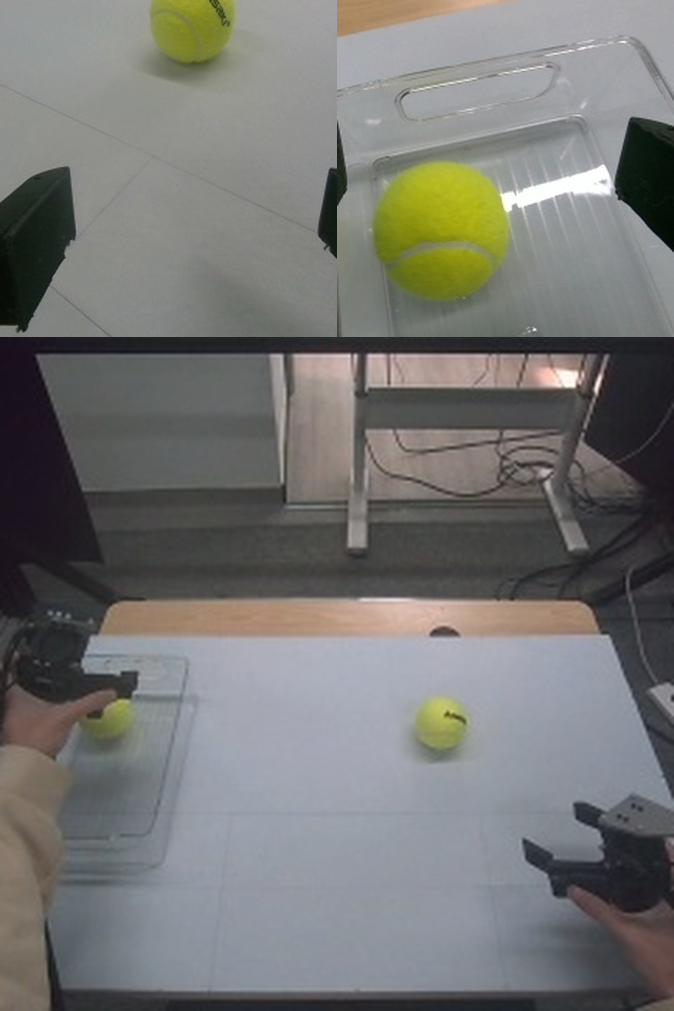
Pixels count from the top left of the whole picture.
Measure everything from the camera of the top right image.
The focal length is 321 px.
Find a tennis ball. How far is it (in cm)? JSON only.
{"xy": [442, 230], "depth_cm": 13.9}
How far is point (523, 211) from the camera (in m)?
0.20
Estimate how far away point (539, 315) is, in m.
0.17
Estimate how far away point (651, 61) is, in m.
0.14
